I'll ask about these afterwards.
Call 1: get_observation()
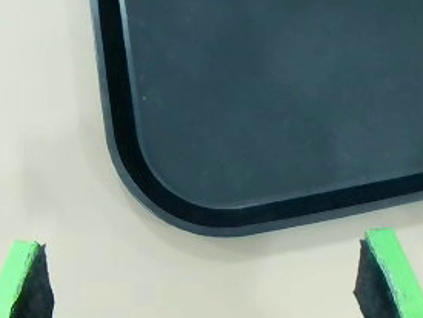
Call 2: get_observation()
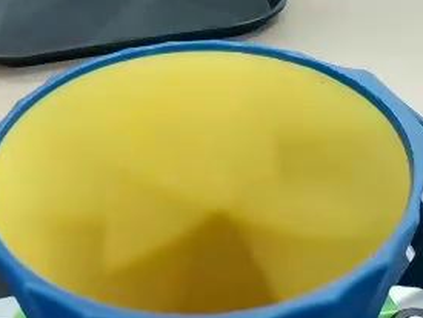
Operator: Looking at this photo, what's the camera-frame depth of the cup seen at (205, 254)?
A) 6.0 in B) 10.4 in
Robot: A
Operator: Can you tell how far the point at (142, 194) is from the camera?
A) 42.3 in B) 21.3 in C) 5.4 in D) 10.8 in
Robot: C
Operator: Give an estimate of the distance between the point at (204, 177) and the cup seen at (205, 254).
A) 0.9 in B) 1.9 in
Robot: A
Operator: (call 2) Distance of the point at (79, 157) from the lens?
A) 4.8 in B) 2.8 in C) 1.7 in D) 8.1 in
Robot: A
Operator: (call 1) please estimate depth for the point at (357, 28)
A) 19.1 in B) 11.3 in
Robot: B
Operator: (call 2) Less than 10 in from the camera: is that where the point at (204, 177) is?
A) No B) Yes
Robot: B
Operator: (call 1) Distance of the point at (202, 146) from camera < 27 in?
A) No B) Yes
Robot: B
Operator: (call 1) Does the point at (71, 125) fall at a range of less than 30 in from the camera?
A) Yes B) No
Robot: A
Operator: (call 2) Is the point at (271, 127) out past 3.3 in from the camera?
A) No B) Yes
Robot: B
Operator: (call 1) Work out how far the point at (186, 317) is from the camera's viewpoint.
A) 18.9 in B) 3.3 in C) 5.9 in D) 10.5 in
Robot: D
